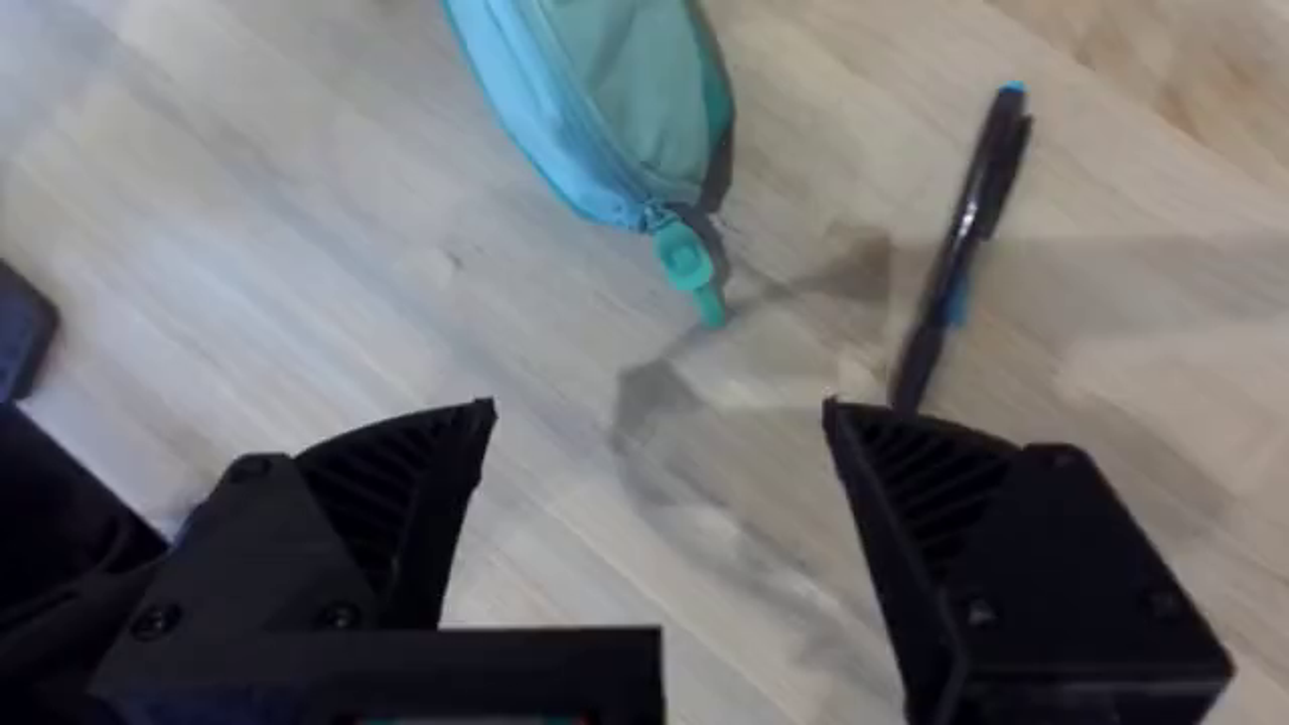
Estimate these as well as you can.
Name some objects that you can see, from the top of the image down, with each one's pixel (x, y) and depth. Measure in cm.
teal pencil case: [623, 107]; 24.6 cm
black pen: [1006, 133]; 27.5 cm

